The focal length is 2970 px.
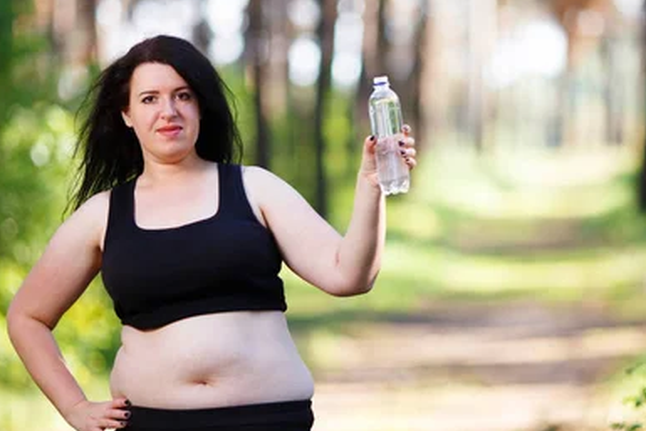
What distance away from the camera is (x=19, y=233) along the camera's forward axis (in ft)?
70.9

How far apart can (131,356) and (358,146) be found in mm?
51493

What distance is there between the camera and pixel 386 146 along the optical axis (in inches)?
274

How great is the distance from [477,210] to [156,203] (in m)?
63.2

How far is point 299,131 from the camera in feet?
175

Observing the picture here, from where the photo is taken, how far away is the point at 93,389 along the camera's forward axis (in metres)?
20.9

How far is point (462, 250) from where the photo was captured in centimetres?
5145

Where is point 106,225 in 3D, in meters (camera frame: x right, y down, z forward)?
(-0.54, 0.03, 7.46)

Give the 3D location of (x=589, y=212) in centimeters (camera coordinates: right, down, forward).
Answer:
(602, -8, 6683)

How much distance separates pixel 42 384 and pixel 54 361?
0.07 m

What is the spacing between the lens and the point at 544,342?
3007 centimetres

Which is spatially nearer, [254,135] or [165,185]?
[165,185]

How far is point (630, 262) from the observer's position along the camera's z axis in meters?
43.1

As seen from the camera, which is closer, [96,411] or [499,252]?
[96,411]

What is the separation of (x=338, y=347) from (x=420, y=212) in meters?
29.3

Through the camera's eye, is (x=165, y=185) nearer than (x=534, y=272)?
Yes

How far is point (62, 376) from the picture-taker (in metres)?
7.71

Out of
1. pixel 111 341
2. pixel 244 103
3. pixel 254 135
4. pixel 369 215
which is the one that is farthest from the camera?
pixel 254 135

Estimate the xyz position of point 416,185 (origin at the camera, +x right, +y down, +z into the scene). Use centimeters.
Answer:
(205, -66, 6477)

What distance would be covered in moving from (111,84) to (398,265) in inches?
1362

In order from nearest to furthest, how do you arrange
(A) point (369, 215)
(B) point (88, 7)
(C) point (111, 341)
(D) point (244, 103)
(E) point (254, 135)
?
(A) point (369, 215), (C) point (111, 341), (D) point (244, 103), (E) point (254, 135), (B) point (88, 7)

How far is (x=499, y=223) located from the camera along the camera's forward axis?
2547 inches

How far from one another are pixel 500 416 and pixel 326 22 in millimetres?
28285
